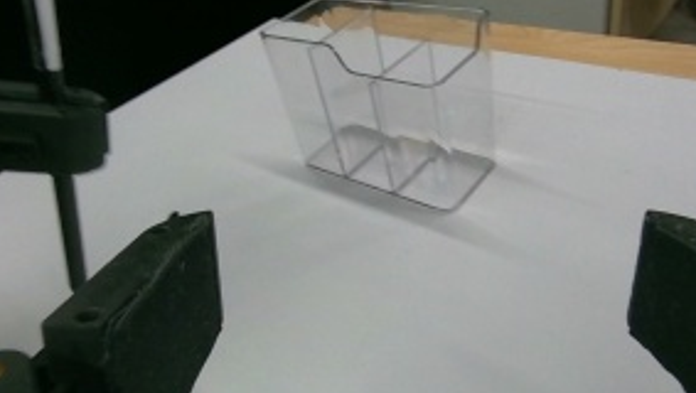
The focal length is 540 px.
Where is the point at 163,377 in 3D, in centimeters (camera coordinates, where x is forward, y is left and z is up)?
(7.5, 2.5, -2.5)

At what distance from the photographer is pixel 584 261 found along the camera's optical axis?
0.872 ft

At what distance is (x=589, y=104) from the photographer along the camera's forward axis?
37.1cm

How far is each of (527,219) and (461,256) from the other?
0.151 feet

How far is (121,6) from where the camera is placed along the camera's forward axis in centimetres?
112.2

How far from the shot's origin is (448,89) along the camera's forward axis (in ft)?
0.89

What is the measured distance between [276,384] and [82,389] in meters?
0.20

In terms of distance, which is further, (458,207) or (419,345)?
(458,207)

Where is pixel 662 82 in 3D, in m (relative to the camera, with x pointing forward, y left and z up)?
(0.372, -0.226, 0.082)

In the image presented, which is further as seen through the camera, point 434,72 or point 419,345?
point 434,72

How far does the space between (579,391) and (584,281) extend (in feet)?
0.20

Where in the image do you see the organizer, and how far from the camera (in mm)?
(387, 97), 286 mm

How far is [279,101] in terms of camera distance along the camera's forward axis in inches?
18.83

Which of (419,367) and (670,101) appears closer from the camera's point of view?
(419,367)

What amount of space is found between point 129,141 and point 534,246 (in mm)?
362

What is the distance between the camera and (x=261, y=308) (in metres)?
0.29

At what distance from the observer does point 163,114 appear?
51.0cm

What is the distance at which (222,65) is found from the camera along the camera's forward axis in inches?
22.63
